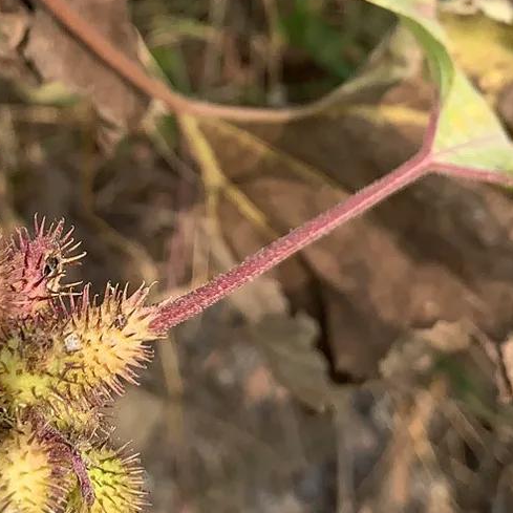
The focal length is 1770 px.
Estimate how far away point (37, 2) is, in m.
0.395
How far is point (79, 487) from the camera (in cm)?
26.2
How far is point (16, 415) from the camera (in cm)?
25.9
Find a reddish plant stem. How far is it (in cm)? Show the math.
Location: (290, 243)
Edge pixels: (152, 326), (432, 158)
Apparent span = sqrt((432 - 152)^2 + (326 - 158)^2) = 327 px
Physical span ≈ 5.6 cm
Depth = focal length * physical span / apparent span = 1770 * 5.6 / 327 = 30.3 cm
